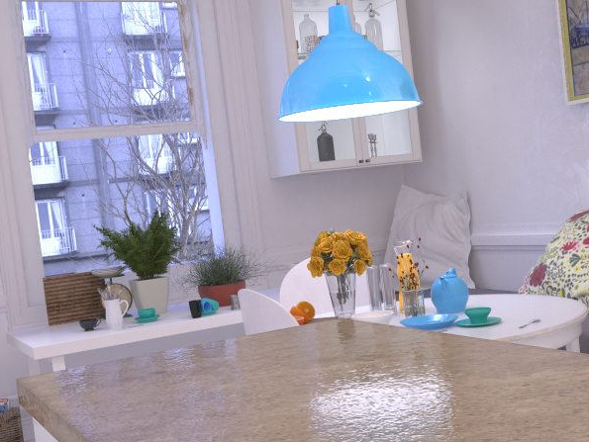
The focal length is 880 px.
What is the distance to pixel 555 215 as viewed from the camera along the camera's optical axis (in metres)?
4.40

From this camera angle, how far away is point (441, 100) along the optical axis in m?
5.17

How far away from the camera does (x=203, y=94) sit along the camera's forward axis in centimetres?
511

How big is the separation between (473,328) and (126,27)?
3.04 meters

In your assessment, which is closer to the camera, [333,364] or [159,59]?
[333,364]

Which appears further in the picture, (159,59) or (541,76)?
(159,59)

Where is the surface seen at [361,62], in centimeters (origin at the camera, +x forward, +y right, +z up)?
(319, 24, 57)

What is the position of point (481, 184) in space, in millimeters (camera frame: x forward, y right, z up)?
(4911, 1052, 206)

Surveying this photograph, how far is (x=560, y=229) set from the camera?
13.0 ft

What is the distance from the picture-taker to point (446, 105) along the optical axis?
201 inches

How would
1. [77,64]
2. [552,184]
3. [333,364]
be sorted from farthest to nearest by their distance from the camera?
1. [77,64]
2. [552,184]
3. [333,364]

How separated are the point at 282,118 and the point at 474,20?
5.98 feet

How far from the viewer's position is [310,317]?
10.4ft

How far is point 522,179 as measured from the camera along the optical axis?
4603 millimetres

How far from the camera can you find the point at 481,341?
4.52ft

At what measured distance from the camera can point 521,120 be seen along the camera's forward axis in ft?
15.0

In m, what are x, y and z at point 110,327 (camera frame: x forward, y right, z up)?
(3.88, -0.81, -0.47)

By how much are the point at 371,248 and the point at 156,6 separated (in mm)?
1919

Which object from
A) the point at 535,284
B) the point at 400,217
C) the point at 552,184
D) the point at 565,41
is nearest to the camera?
the point at 535,284

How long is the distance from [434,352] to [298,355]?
236 millimetres

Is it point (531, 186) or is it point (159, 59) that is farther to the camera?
point (159, 59)

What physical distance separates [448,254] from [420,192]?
49 centimetres

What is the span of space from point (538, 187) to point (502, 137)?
370 millimetres
